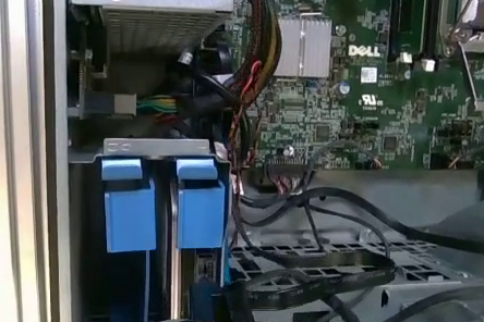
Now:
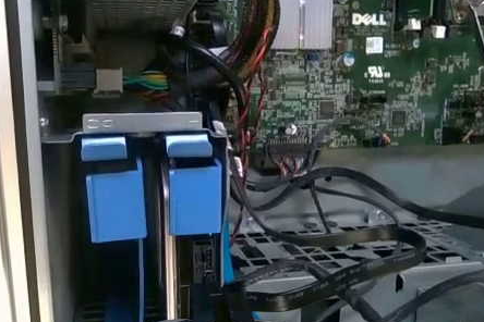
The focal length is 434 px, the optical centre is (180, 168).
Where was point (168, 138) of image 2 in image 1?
[178, 162]
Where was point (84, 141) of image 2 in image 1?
[104, 163]
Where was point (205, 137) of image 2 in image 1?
[211, 162]
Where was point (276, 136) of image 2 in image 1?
[274, 156]
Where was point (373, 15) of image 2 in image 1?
[368, 47]
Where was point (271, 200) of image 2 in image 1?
[268, 217]
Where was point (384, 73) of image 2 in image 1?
[377, 101]
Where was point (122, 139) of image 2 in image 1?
[138, 162]
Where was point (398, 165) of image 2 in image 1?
[388, 187]
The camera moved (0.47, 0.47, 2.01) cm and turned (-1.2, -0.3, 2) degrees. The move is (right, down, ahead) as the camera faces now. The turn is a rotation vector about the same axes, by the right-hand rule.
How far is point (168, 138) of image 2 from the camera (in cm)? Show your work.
Match in image 1: (178, 162)
Lens distortion: small
Without the rotation = (178, 162) rotated by (1.2, 0.3, -2) degrees = (180, 153)
Parallax in y = 153 - 138 = 15 px
Pixels from centre = 153 - 168 = -15 px
Depth = (focal length * move down - pixels from centre * move ahead) / parallax = (434 * 0.47 - (-15) * 2.01) / 15 = (203.98 - (-30.15)) / 15 = 234.13 / 15 = 15.6 cm
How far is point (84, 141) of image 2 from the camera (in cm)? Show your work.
Match in image 1: (104, 163)
Lens distortion: small
Without the rotation = (104, 163) rotated by (1.2, 0.3, -2) degrees = (106, 157)
Parallax in x = 106 - 84 = 22 px
Pixels from centre = 106 - 180 = -74 px
Depth = (focal length * move right - pixels from centre * move ahead) / parallax = (434 * 0.47 - (-74) * 2.01) / 22 = (203.98 - (-148.74)) / 22 = 352.72 / 22 = 16.0 cm
